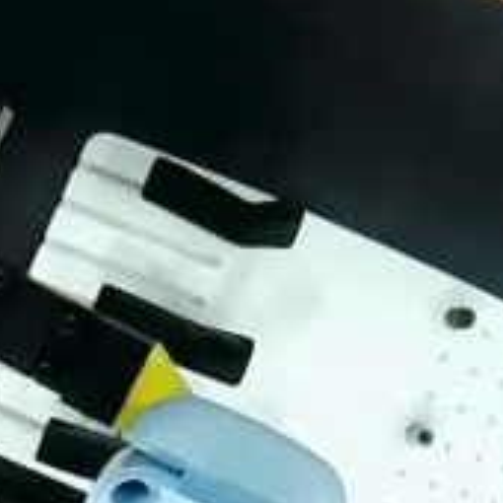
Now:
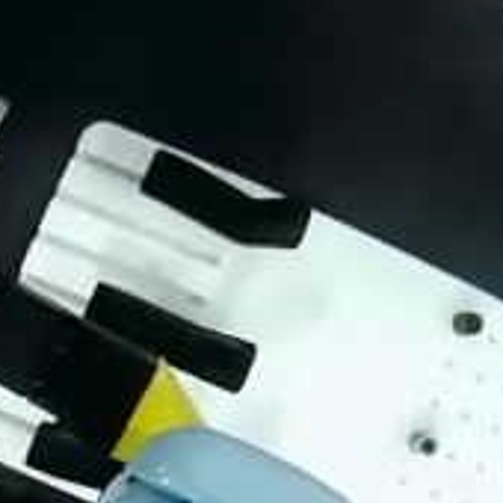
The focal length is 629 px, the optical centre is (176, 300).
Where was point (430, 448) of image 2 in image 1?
[427, 439]
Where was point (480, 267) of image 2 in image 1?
[472, 264]
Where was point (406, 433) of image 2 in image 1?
[403, 425]
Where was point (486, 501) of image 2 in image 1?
[485, 490]
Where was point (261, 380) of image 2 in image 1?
[259, 373]
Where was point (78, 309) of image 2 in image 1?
[84, 303]
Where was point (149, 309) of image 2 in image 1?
[152, 308]
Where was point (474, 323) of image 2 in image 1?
[467, 318]
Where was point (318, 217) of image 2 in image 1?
[310, 218]
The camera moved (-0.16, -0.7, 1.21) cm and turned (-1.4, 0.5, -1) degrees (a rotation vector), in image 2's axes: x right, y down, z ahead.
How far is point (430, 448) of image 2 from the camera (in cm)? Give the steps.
In image 1: (427, 439)
Lens distortion: too large to triangulate
Estimated depth: about 26.7 cm
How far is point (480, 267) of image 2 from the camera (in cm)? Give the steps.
In image 1: (472, 264)
Lens distortion: too large to triangulate
Estimated depth: about 28.8 cm
